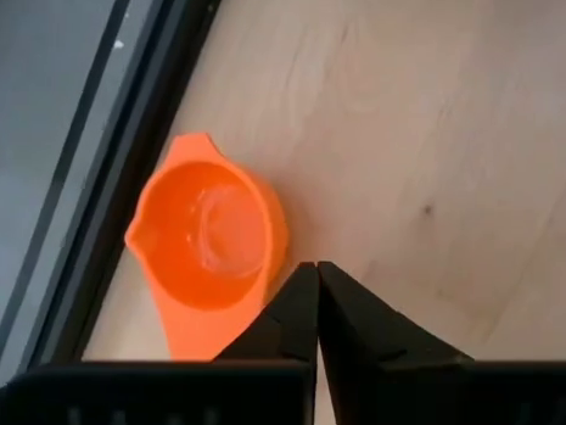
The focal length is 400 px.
In camera coordinates, the spot at pixel <247, 22> has a depth of 17.4 cm.
The distance between the lens and the spot at pixel <146, 302> is 18.7 cm.
The spot at pixel <425, 241> is at a depth of 13.8 cm.
The depth of the orange cup at <209, 242> is 17.1 cm.
The spot at pixel <181, 322> has a depth from the camera of 15.4 cm.
Looking through the camera, the spot at pixel <332, 169> is about 15.3 cm away.
From where the picture was taken, the spot at pixel <560, 24> is about 12.7 cm away.
The spot at pixel <368, 363> lies at roughly 6.3 cm from the camera.
